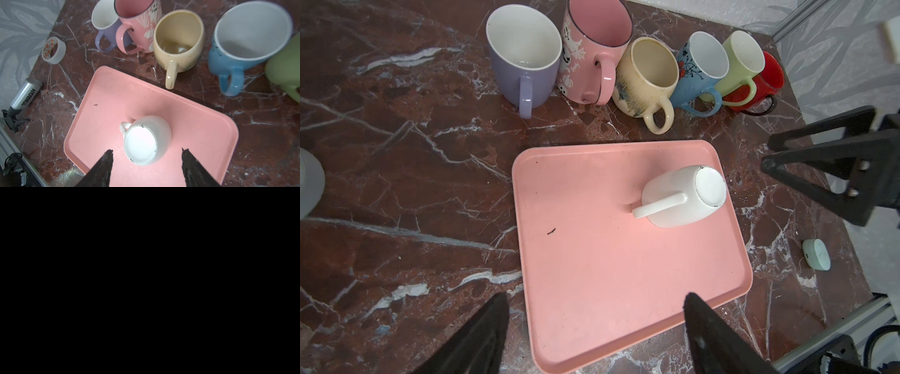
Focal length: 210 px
What movement along the gripper's own three axes takes its tips to the green mug at pixel (741, 64)?
A) right 10 inches / down 4 inches / forward 14 inches B) left 10 inches / up 4 inches / forward 14 inches C) left 10 inches / down 4 inches / forward 14 inches D) right 10 inches / up 4 inches / forward 14 inches

D)

